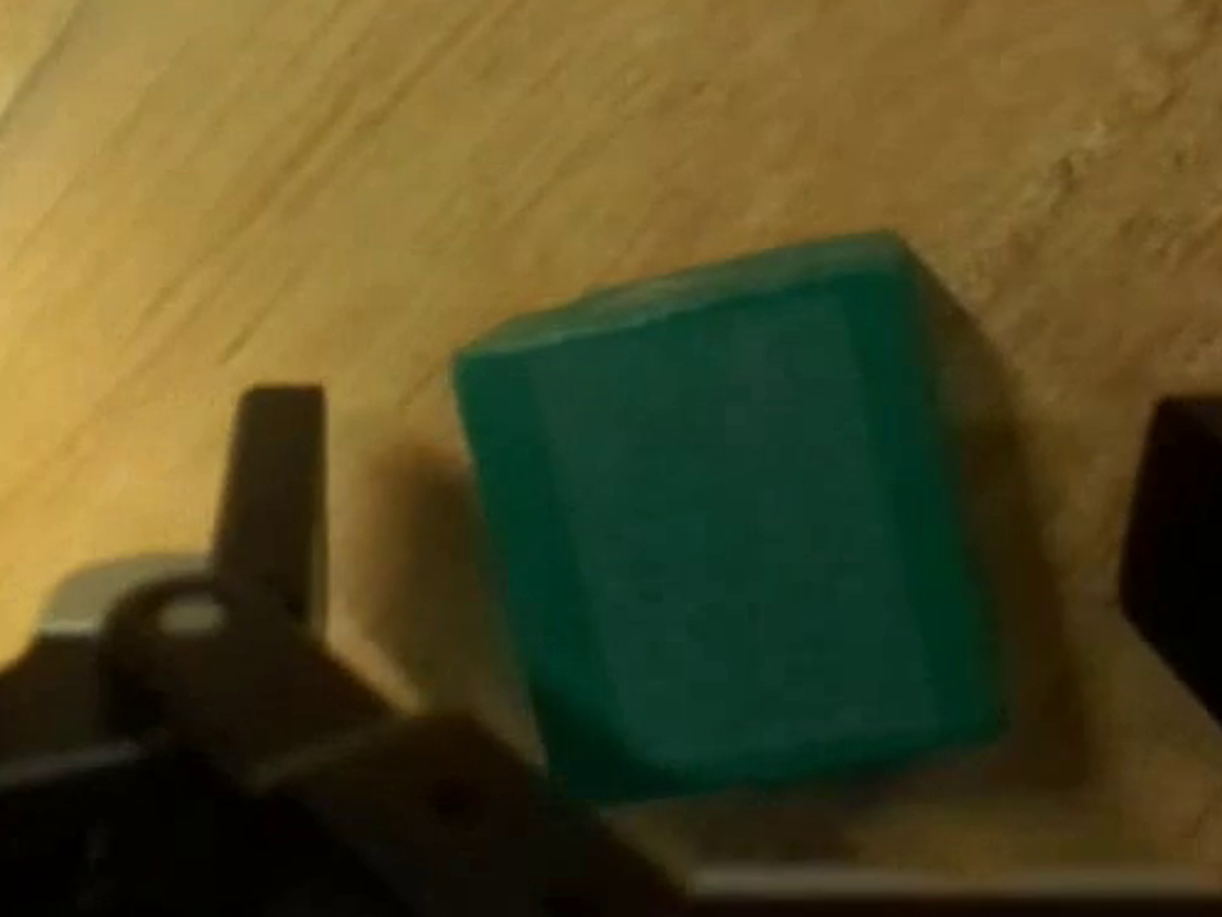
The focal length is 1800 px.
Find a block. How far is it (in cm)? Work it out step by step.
Location: (733, 524)
Opposite edges: (487, 576), (965, 484)
Span in the image = √((965 − 487)² + (576 − 484)²) = 487 px
Physical span ≈ 4.3 cm
Distance from the camera = focal length × physical span ÷ span in the image = 1800 × 4.3 ÷ 487 = 15.9 cm
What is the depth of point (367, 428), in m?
0.193
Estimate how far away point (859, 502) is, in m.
0.155
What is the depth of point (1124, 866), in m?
0.179
